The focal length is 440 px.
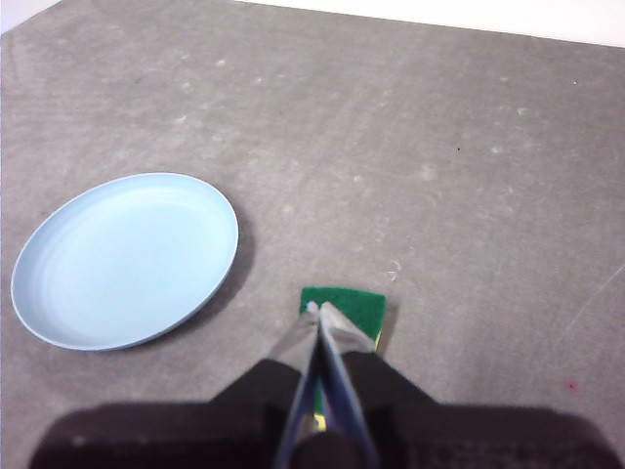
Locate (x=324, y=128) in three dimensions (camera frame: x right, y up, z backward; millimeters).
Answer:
(5, 130, -544)

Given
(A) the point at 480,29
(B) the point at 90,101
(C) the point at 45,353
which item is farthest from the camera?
(A) the point at 480,29

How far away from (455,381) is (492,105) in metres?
0.366

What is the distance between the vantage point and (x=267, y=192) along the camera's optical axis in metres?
0.477

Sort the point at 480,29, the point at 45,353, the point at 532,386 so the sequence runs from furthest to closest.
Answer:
1. the point at 480,29
2. the point at 45,353
3. the point at 532,386

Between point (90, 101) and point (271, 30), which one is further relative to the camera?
point (271, 30)

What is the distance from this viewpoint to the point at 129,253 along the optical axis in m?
0.428

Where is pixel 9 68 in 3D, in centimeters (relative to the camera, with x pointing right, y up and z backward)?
(-49.2, 26.0, -69.5)

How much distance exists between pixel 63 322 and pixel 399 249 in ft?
0.990

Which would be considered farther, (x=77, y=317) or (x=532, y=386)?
(x=77, y=317)

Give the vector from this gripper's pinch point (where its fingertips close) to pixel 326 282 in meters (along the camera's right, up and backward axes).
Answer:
(0.006, -0.019, -0.263)

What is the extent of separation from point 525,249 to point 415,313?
0.124 m

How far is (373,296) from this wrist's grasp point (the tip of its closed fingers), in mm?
216

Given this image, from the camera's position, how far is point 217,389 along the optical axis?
34.0 cm

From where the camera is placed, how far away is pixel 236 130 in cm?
55.3

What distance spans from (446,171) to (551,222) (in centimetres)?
11.5

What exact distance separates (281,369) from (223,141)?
0.484 metres

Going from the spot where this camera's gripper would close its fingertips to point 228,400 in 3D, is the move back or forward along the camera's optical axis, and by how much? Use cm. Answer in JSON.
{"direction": "back", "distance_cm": 5.7}

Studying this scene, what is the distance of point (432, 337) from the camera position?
0.355 metres

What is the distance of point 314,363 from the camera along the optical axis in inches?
4.43

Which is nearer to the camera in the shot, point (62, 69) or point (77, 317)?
point (77, 317)

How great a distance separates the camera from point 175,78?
642 millimetres

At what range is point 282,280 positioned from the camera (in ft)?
1.315

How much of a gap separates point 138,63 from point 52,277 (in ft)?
1.324

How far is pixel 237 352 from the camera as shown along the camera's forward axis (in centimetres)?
35.9

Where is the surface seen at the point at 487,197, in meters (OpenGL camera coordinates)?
(0.170, 0.036, -0.448)

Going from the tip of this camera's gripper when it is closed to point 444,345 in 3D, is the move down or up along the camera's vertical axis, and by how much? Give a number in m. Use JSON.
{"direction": "down", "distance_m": 0.063}
